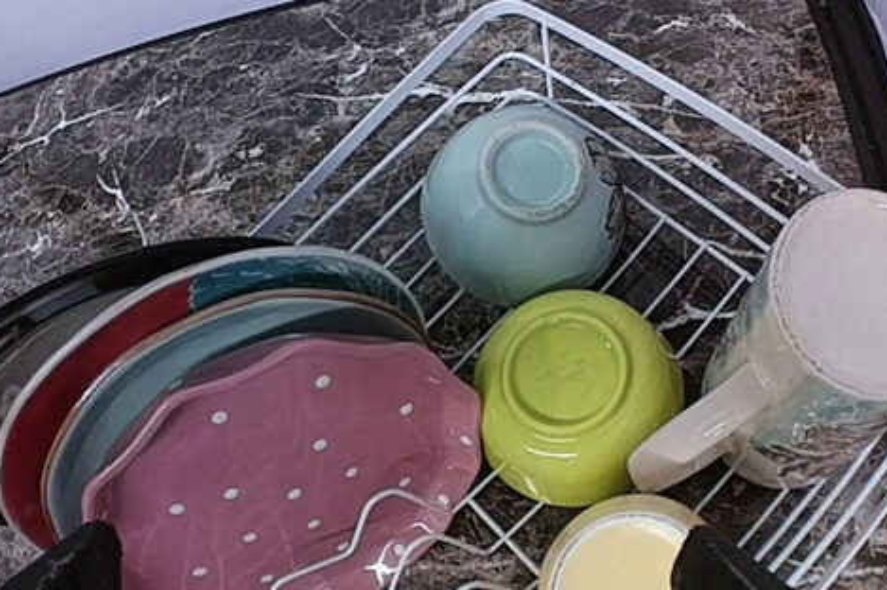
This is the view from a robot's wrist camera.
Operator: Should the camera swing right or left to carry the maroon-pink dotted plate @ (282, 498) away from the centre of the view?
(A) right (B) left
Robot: (A) right
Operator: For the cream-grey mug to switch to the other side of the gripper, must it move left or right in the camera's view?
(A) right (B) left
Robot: (B) left
